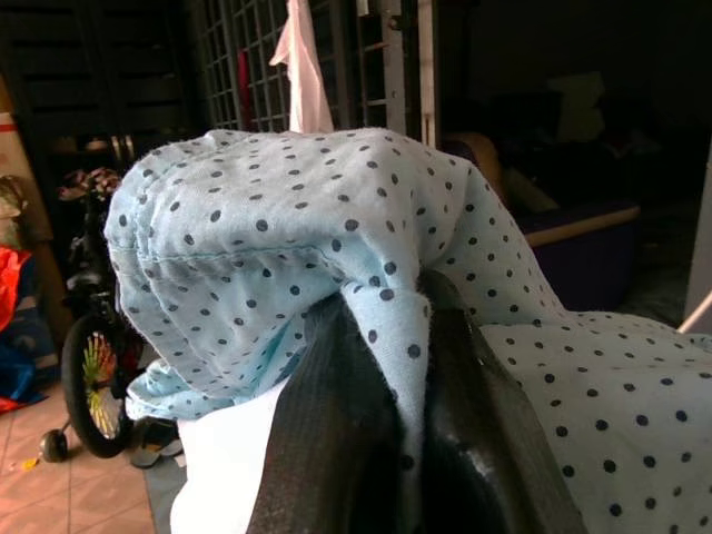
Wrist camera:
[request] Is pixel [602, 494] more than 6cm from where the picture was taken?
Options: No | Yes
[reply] Yes
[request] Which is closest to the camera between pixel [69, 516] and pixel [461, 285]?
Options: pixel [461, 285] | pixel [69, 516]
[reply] pixel [461, 285]
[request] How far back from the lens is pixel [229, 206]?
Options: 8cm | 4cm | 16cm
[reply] 8cm
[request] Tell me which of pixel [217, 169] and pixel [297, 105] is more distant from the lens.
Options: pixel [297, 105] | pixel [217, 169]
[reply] pixel [297, 105]
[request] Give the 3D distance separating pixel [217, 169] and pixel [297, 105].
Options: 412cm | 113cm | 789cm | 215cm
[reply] 113cm
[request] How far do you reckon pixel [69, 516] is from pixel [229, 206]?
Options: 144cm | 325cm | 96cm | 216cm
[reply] 144cm
